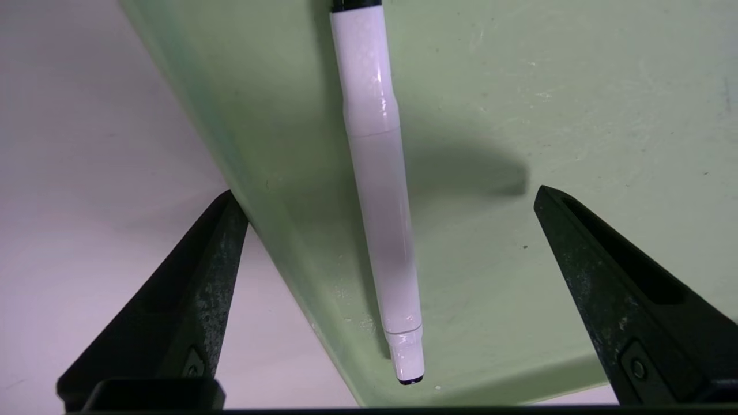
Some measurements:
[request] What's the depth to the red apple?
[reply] I can't answer that: there isn't a red apple in the photo.
